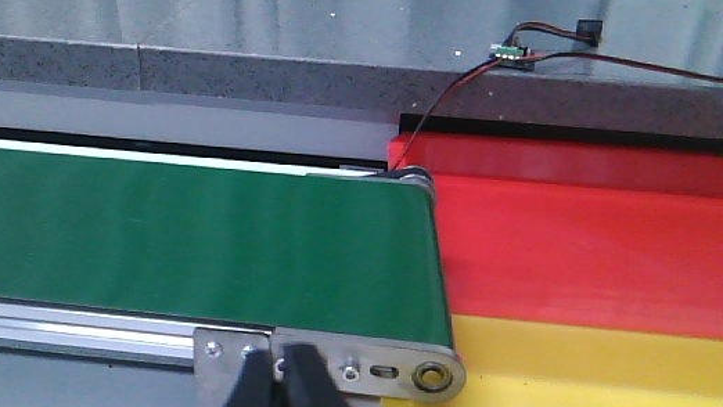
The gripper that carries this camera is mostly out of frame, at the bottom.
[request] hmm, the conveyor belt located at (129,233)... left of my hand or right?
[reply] left
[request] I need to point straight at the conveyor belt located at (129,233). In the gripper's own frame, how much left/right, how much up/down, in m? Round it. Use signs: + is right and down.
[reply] (-0.08, 0.06)
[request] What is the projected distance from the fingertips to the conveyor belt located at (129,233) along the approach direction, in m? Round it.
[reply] 0.23
